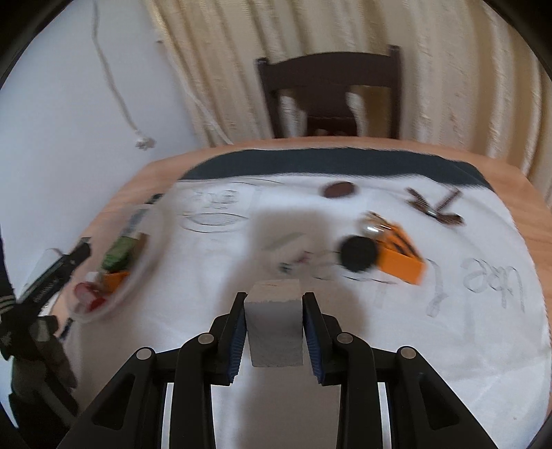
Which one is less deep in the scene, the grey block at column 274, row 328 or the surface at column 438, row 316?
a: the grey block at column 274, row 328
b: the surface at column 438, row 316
a
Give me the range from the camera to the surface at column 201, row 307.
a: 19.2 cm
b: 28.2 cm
a
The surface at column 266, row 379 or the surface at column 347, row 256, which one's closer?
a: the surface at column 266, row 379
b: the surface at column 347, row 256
a
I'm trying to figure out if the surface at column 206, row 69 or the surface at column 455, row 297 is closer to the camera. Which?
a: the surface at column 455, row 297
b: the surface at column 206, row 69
a
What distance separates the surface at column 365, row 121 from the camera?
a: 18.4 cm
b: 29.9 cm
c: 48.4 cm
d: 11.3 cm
c
